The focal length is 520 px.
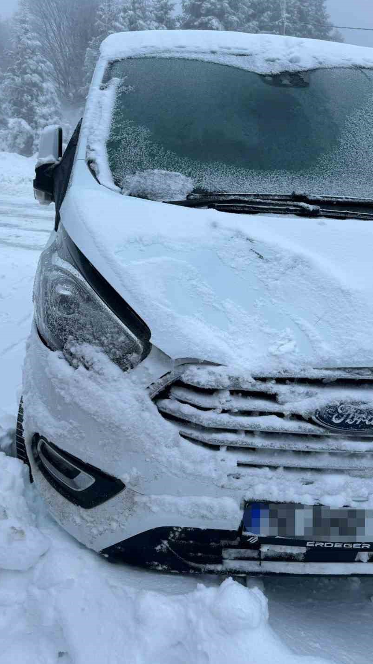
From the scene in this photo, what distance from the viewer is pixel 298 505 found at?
1406 millimetres

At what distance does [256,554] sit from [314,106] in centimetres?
217

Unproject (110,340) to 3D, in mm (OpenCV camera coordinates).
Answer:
(-223, 24, 1544)

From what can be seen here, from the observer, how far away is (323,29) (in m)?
36.7

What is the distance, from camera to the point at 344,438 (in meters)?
1.44

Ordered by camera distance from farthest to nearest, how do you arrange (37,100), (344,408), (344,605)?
(37,100)
(344,605)
(344,408)

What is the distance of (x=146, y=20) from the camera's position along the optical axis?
29.5 metres

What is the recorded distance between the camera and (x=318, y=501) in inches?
55.4

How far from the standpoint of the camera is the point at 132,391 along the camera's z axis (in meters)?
1.46

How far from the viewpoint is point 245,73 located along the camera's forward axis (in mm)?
2788

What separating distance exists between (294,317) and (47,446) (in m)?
0.86

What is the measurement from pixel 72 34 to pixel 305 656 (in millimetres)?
44034

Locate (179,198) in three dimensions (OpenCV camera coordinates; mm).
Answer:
(-26, -534, 2115)

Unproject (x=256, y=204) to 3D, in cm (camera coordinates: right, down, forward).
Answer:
(28, -52, 212)

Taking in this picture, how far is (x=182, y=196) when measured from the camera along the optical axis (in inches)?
83.6

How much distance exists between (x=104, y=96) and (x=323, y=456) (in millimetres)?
2046

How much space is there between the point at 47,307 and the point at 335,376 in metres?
0.92

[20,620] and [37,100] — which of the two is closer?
[20,620]

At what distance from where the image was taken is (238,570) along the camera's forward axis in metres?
1.48

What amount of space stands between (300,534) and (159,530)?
387 mm

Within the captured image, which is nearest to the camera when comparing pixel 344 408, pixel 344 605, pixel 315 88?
pixel 344 408

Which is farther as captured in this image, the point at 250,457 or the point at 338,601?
the point at 338,601

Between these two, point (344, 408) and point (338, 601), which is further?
point (338, 601)
